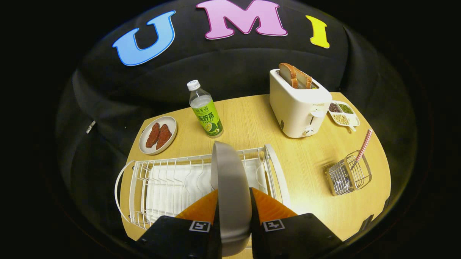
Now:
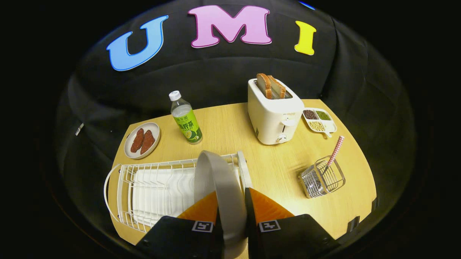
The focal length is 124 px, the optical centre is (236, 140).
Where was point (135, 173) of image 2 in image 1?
[150, 170]
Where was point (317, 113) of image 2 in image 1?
[340, 106]
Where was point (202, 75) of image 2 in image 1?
[219, 67]
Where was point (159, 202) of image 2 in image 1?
[176, 200]
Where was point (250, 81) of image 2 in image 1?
[272, 71]
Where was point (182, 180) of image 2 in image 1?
[202, 177]
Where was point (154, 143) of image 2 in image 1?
[171, 137]
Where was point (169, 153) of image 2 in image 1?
[187, 148]
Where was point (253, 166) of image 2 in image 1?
[278, 160]
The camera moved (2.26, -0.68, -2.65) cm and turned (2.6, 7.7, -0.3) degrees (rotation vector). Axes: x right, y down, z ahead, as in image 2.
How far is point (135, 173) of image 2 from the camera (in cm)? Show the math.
In image 1: (150, 170)
Lens distortion: too large to triangulate
Estimated depth ≈ 32.1 cm
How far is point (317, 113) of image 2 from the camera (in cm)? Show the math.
In image 1: (340, 106)
Lens distortion: too large to triangulate
Estimated depth ≈ 46.6 cm
